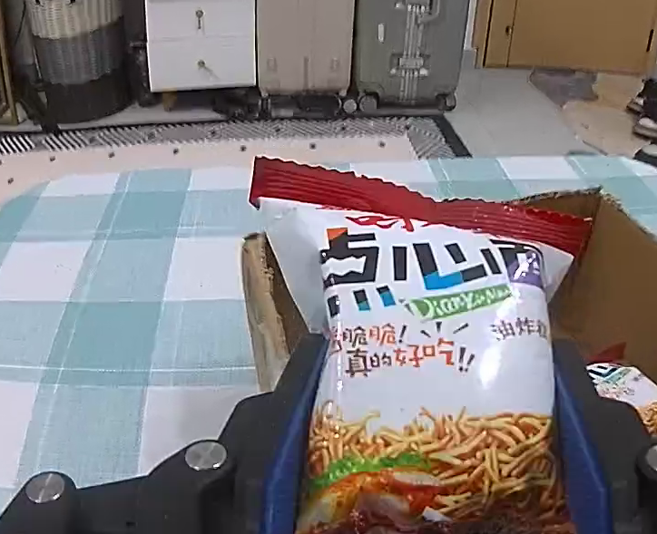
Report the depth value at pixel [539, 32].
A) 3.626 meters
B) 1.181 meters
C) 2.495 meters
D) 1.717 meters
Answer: C
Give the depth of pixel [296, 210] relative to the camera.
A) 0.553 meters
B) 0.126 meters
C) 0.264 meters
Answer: B
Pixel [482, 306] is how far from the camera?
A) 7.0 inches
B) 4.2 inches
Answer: B
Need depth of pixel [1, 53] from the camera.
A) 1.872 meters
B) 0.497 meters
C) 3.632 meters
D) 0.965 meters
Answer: A
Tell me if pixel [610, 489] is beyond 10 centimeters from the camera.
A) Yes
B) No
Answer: B
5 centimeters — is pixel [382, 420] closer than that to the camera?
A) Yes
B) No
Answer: B
